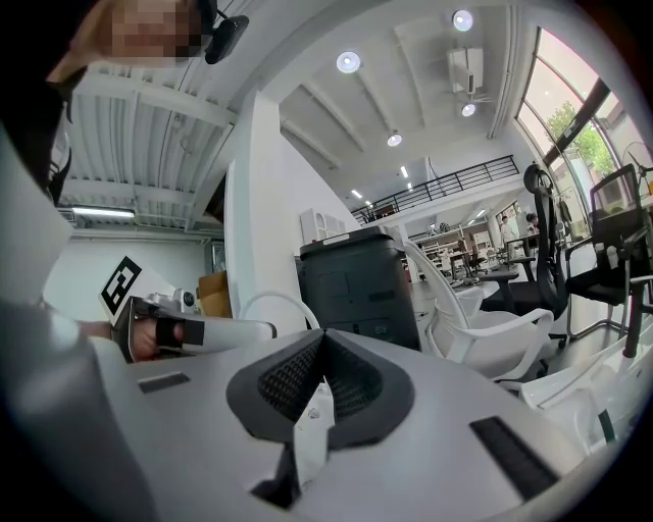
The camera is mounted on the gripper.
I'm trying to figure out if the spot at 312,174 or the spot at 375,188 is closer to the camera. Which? the spot at 312,174
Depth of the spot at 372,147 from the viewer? 472cm
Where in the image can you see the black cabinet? 357,285
